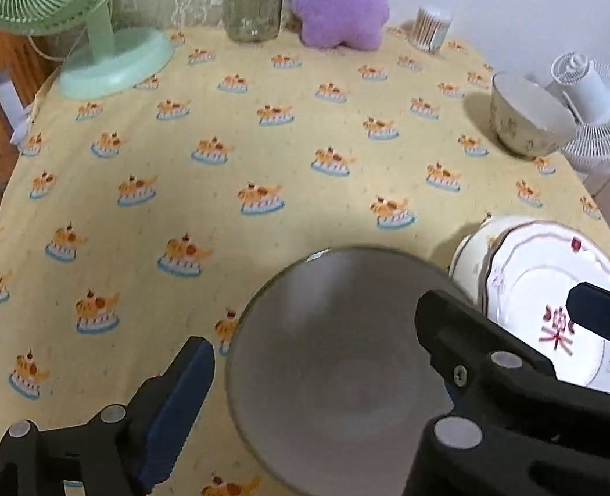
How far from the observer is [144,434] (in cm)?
6.6

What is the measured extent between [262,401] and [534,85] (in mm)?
489

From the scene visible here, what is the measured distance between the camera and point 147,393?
7.9 centimetres

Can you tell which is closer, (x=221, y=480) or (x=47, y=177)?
(x=221, y=480)

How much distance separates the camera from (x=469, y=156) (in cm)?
37.0

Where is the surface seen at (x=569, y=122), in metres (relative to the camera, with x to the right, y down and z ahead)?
(0.336, -0.162, 0.345)

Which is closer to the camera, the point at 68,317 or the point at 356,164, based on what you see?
the point at 68,317

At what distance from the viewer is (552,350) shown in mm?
228

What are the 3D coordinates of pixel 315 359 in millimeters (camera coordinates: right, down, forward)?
(5, 60, 186)

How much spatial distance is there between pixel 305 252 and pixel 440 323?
0.633ft

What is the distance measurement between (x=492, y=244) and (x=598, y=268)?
0.399 ft

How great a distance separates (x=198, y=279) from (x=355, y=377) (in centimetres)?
14.0

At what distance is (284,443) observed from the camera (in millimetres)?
154

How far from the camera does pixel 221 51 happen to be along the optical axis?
433 millimetres

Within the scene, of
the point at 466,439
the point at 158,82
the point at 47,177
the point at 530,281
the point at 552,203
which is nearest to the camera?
the point at 466,439

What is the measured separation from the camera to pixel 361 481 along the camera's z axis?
0.14 metres

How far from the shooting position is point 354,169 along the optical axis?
33.6 cm
